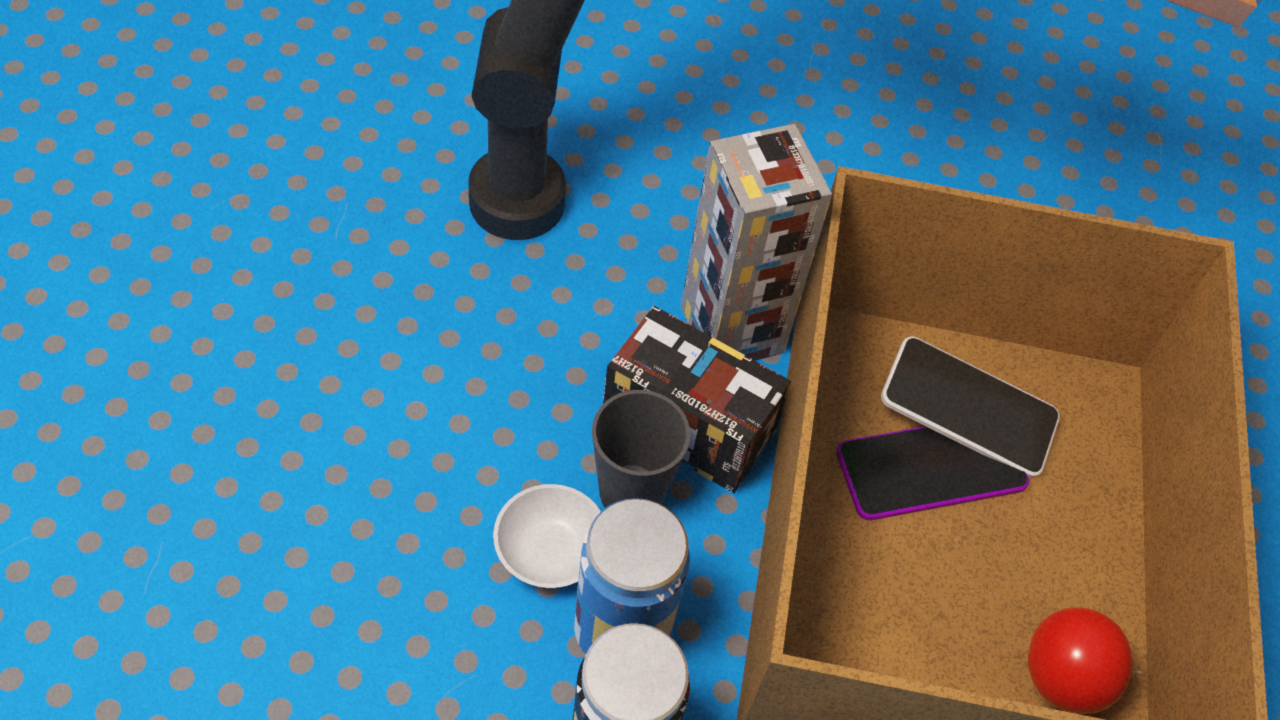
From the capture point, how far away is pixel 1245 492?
0.92m

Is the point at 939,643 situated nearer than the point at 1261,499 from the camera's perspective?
Yes

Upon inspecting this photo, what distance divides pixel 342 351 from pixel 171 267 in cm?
16.8

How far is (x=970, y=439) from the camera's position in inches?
43.43

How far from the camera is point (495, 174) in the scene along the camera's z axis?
1162 mm

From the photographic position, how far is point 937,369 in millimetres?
1125

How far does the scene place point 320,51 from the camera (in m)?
1.30

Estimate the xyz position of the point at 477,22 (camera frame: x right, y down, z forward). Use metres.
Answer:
(-0.157, -0.325, 1.341)

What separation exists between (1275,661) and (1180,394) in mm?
210

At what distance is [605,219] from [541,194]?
6.7 centimetres

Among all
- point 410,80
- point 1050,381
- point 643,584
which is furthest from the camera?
point 410,80

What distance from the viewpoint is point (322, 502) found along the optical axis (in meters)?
1.05

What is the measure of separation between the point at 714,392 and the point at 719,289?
0.08 meters

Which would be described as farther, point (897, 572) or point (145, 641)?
point (897, 572)

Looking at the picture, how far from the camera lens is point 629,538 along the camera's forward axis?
35.29 inches

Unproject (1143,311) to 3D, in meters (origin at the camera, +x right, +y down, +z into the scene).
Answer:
(0.403, -0.039, 1.115)

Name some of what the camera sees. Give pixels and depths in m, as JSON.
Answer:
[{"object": "bowl", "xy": [544, 534], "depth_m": 1.047}, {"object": "phone", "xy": [970, 406], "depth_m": 1.116}]

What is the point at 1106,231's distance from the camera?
1.05 meters
